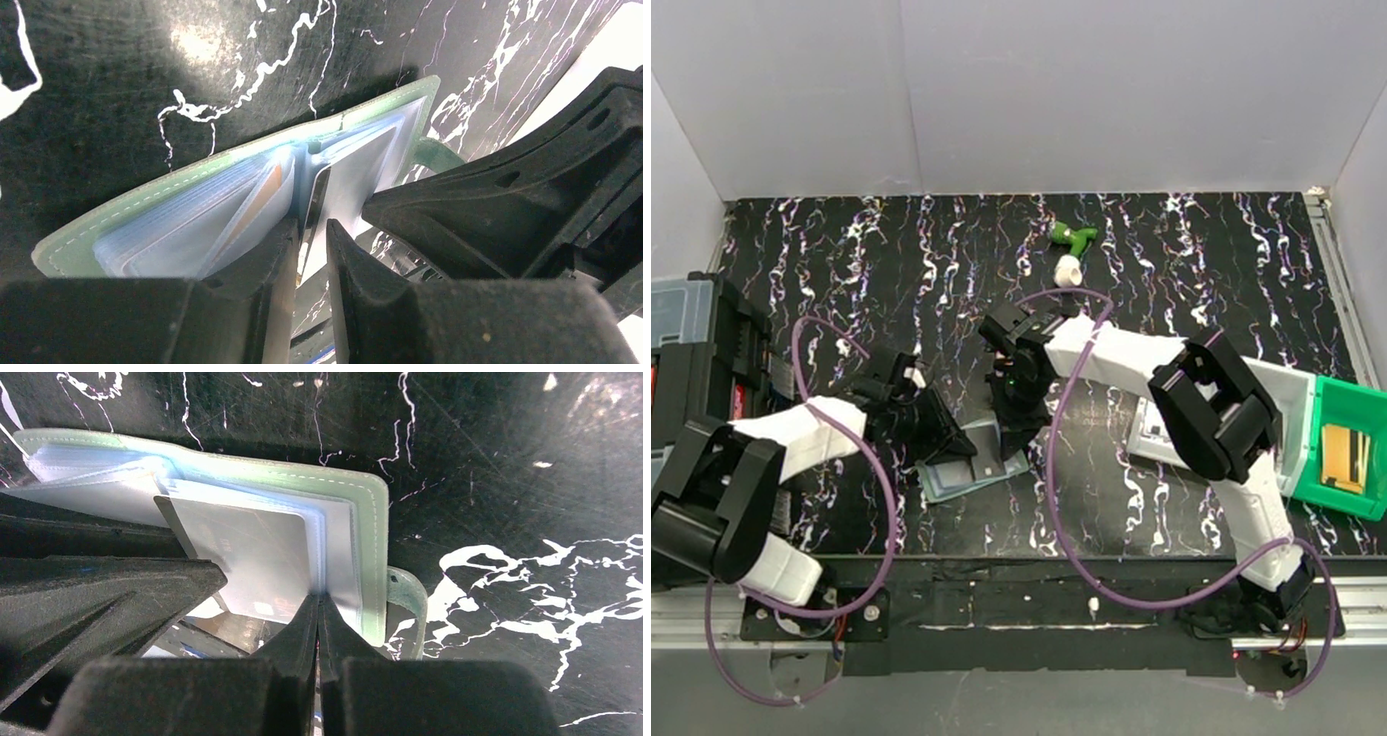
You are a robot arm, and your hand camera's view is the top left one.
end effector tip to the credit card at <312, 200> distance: 2 centimetres
